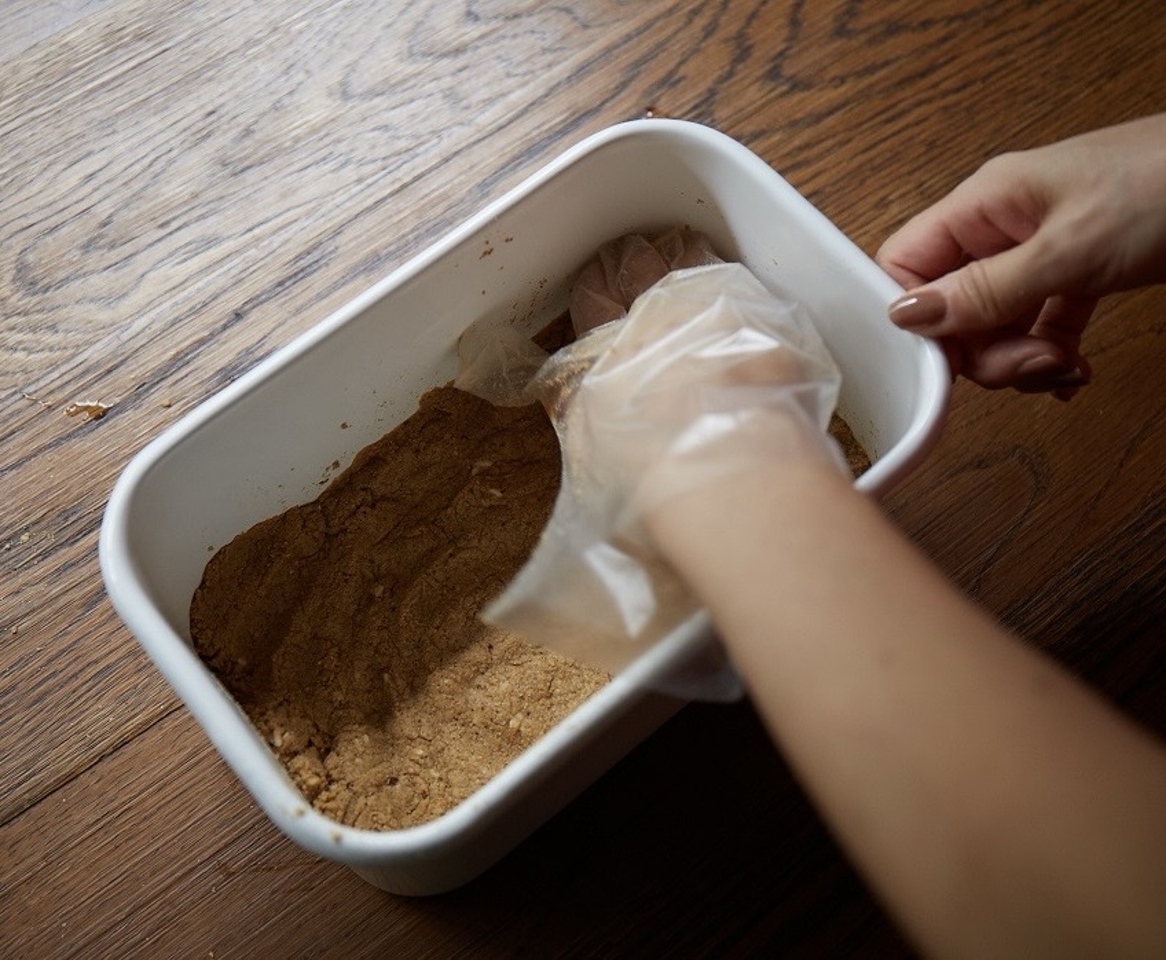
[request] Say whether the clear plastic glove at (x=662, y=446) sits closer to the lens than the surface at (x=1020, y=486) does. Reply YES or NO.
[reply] YES
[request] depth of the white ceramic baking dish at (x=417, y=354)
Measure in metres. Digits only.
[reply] 0.498
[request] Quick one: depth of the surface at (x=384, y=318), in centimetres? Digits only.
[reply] 47.7
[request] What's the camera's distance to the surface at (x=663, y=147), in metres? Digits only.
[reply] 0.489
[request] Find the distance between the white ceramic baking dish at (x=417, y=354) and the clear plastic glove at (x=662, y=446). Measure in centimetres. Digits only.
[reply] 10.8
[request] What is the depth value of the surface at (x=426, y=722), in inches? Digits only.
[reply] 18.8
